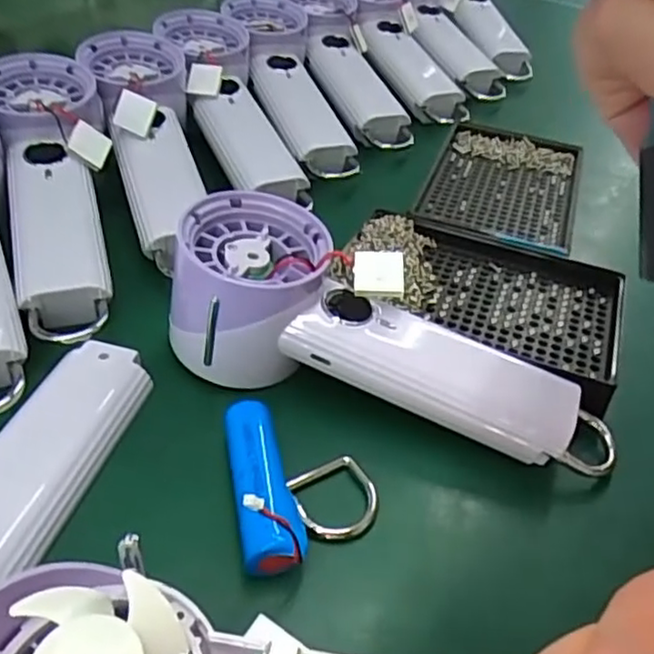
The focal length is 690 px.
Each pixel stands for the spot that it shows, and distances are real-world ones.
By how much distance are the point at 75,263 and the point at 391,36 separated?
0.365 m

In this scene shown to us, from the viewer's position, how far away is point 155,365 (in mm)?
299

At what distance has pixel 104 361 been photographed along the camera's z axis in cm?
28.7

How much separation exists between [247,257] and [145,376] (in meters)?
0.065

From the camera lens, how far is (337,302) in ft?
0.957

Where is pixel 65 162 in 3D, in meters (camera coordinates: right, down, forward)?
(-0.135, -0.085, 0.354)

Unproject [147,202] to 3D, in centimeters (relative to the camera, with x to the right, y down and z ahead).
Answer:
(-9.4, -6.5, 36.0)

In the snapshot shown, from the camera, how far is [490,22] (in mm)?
686

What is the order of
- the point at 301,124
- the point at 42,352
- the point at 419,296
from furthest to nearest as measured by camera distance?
the point at 301,124 > the point at 419,296 > the point at 42,352

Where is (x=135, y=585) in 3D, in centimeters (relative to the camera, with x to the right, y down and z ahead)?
(-4.8, 6.5, 17.4)

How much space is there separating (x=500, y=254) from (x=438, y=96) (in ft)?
0.661

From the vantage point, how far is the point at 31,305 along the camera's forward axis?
300 millimetres

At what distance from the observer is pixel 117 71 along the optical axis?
0.416 meters

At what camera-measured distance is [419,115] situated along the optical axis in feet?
1.711

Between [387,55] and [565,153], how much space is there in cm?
17.5

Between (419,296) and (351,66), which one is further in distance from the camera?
(351,66)

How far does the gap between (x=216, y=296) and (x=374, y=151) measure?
0.246 meters

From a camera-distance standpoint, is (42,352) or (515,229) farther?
(515,229)

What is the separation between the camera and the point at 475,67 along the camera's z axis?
586 mm

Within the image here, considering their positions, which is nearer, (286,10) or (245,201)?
(245,201)

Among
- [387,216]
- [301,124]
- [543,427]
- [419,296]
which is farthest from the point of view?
[301,124]

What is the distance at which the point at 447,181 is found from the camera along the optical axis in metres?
0.433

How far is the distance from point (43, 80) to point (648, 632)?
0.397m
